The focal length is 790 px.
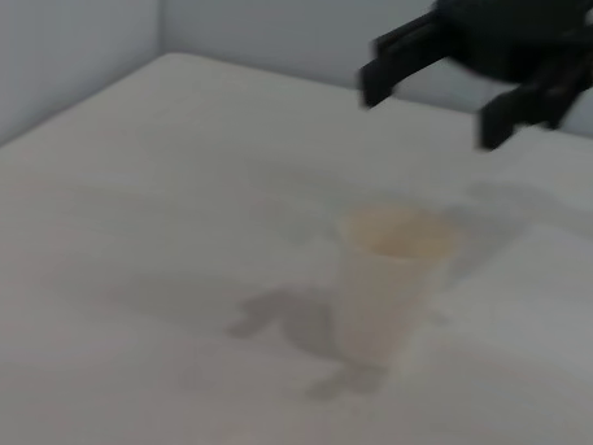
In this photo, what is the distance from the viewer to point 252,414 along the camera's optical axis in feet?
1.398

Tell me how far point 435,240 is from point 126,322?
19.3cm

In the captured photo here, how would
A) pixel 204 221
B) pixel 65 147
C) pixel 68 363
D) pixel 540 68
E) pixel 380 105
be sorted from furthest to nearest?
pixel 380 105 > pixel 65 147 > pixel 204 221 > pixel 68 363 > pixel 540 68

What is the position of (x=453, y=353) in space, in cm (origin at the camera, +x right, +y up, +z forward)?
(9.9, -8.3, 50.0)

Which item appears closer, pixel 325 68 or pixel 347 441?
pixel 347 441

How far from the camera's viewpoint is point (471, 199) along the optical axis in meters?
0.702

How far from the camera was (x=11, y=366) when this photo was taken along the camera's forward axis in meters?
0.434

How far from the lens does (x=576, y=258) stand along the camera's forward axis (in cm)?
63.5

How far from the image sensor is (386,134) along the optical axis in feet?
2.661

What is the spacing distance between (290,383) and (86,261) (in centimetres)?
17.3

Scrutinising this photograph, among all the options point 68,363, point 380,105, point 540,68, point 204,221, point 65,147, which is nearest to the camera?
point 540,68

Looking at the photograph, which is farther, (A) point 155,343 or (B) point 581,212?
(B) point 581,212

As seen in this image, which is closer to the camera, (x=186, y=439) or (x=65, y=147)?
(x=186, y=439)

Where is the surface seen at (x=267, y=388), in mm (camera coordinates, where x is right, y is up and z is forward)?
(-16, -94, 447)

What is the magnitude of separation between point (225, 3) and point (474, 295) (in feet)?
1.635

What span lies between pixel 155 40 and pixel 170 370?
1.866ft

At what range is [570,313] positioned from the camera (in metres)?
0.562

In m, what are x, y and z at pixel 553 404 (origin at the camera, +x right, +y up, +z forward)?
(0.153, -0.108, 0.472)

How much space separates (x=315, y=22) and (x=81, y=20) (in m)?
0.263

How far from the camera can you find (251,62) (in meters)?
0.929

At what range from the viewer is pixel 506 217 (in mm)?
681

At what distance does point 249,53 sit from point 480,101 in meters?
0.270

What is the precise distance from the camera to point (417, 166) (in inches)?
29.48
